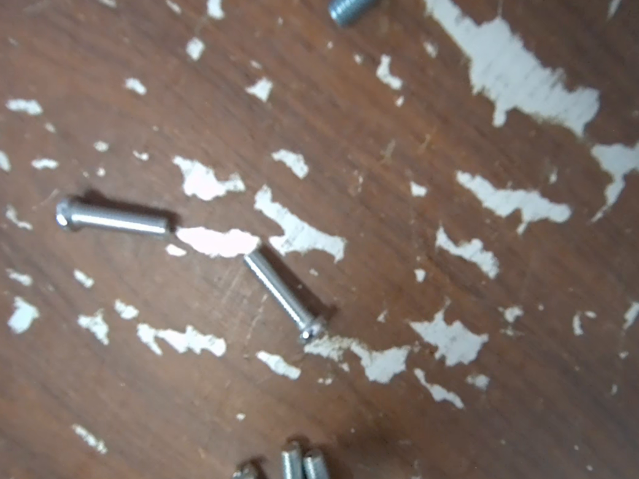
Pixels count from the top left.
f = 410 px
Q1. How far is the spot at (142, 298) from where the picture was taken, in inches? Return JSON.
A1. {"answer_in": 4.0}

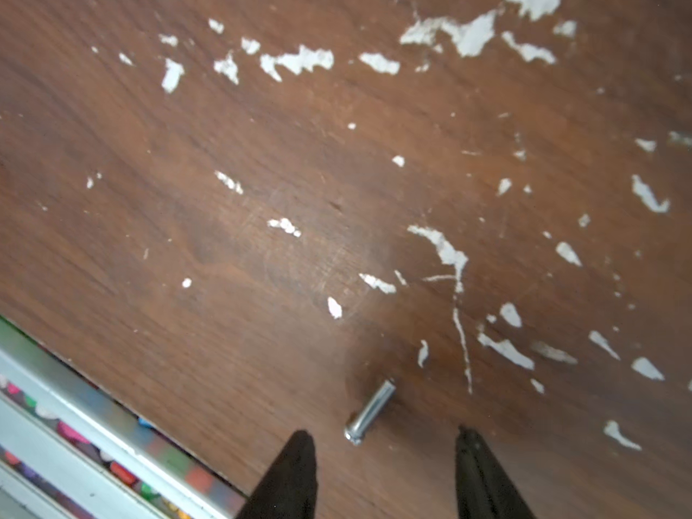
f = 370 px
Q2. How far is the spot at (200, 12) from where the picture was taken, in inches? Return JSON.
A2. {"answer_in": 4.3}

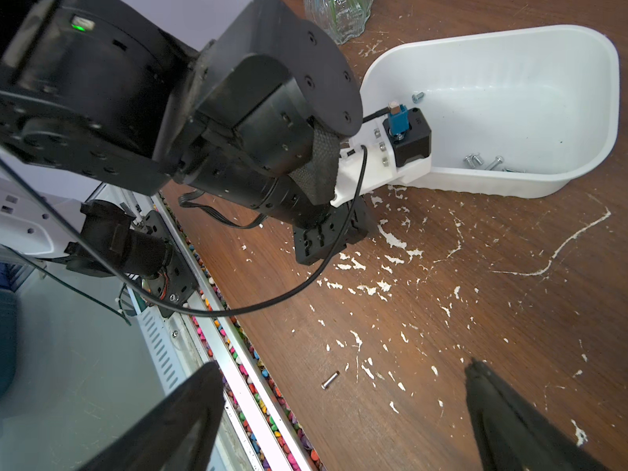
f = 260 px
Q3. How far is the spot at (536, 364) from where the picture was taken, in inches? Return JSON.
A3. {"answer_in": 8.9}

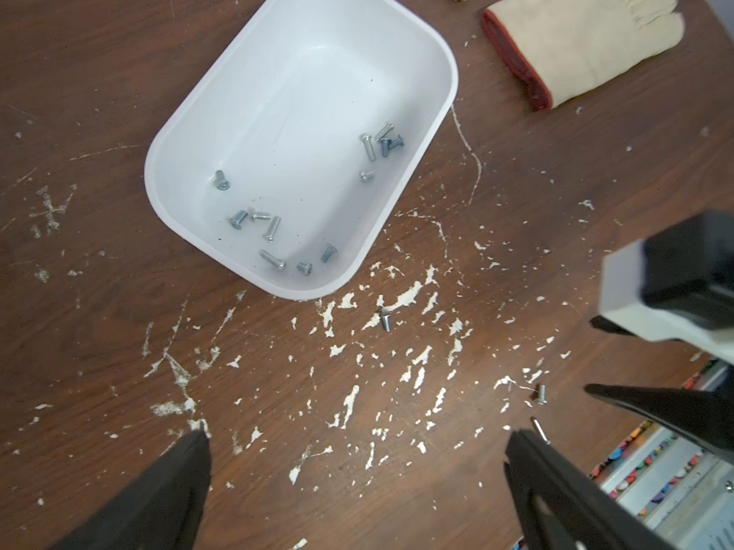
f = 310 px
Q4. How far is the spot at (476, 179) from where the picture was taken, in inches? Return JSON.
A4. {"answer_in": 12.6}

